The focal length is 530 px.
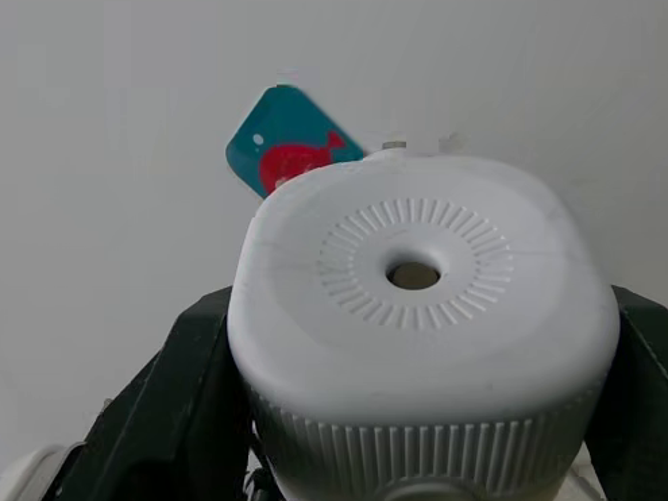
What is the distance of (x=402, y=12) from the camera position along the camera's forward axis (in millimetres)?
297

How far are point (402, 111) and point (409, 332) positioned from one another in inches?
11.09

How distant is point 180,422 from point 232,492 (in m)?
0.02

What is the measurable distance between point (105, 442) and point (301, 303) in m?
0.03

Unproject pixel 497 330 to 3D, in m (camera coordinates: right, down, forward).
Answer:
(0.021, 0.010, 0.067)

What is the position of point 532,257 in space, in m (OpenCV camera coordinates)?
(0.029, 0.001, 0.076)

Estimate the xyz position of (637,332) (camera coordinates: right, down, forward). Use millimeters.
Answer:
(42, 11, 69)

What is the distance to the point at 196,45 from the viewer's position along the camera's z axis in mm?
345

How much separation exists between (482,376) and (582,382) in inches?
0.53

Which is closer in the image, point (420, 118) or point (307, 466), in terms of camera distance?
point (307, 466)

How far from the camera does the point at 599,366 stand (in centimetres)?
6.5

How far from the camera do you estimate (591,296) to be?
0.229 ft

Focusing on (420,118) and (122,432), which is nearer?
(122,432)

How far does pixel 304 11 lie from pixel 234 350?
290 mm

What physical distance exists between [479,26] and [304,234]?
0.25m

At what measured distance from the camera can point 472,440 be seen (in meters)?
0.06

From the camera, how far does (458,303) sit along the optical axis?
0.238 feet

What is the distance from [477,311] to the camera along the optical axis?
0.07 m

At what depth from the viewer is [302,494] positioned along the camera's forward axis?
0.08 meters

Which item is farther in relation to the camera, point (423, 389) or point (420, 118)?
point (420, 118)

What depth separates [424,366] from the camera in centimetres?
6.4
